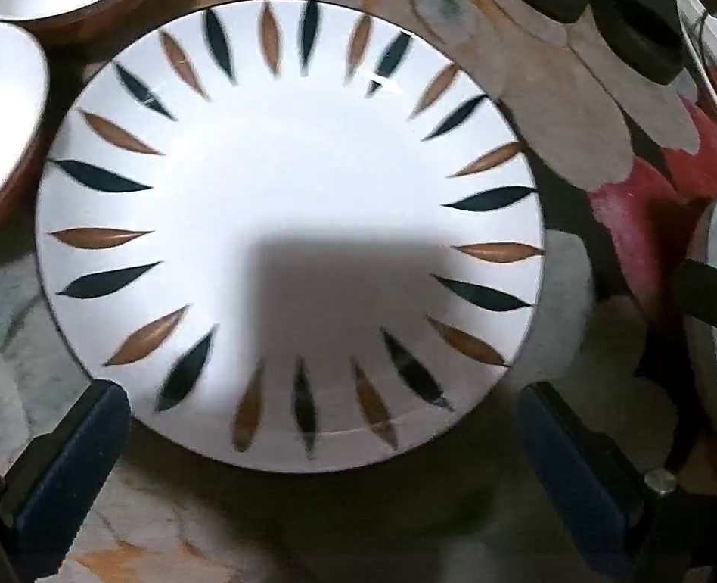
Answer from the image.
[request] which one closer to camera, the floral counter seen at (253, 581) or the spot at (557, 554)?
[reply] The floral counter seen at (253, 581) is in front.
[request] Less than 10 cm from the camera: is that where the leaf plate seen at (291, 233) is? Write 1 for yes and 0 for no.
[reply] 0
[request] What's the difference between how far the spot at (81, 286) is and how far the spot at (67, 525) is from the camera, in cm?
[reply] by 7.1 cm
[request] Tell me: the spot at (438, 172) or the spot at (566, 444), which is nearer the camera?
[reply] Should be the spot at (566, 444).
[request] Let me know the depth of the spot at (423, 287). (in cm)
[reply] I'd estimate 19.4 cm.
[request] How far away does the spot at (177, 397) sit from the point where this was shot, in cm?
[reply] It's about 14.6 cm away.
